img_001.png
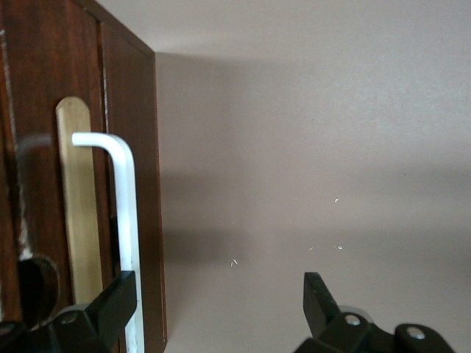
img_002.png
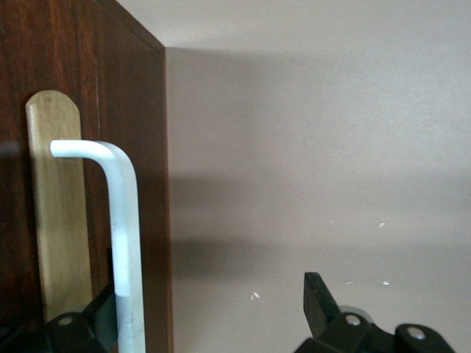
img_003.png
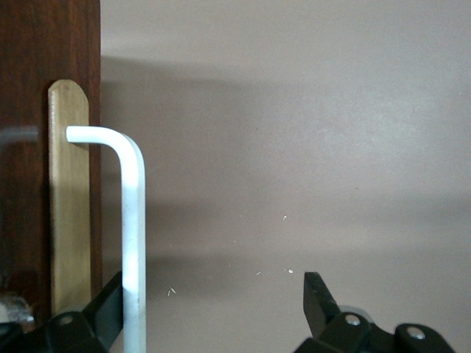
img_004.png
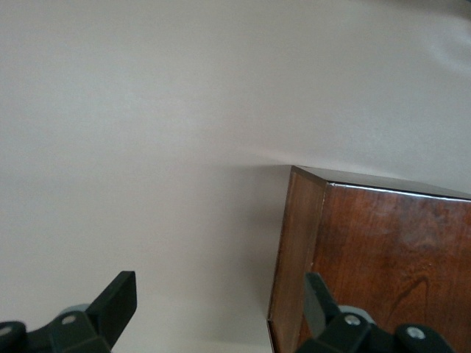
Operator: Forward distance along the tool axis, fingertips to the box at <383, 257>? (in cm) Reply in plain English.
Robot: Close to 21.4 centimeters.
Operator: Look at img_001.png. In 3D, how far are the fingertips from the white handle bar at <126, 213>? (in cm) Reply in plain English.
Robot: 6.9 centimeters, roughly.
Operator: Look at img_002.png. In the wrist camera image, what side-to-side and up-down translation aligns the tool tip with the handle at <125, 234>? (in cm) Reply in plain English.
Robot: Approximately 3.7 centimeters left and 4.3 centimeters up.
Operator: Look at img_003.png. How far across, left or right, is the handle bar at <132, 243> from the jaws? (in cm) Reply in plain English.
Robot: Approximately 3.7 centimeters left.
